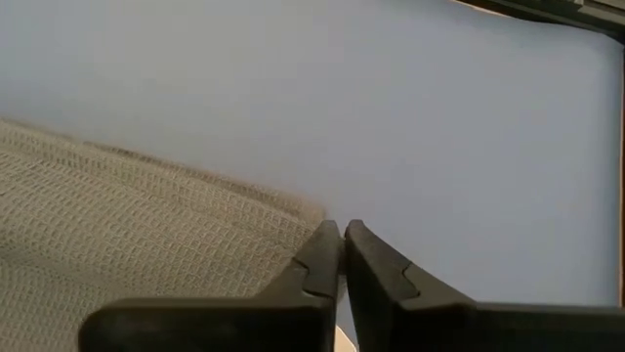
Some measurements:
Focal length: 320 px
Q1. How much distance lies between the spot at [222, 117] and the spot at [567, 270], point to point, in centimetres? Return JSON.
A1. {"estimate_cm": 24.1}

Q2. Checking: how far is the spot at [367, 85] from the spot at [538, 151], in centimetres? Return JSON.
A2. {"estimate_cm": 12.7}

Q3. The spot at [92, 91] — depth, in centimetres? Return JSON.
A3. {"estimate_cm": 19.1}

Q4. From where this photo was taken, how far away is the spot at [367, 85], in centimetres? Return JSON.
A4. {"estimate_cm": 21.3}

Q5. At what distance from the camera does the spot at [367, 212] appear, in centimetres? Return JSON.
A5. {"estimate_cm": 19.5}

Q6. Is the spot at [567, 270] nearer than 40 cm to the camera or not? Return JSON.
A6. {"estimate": true}

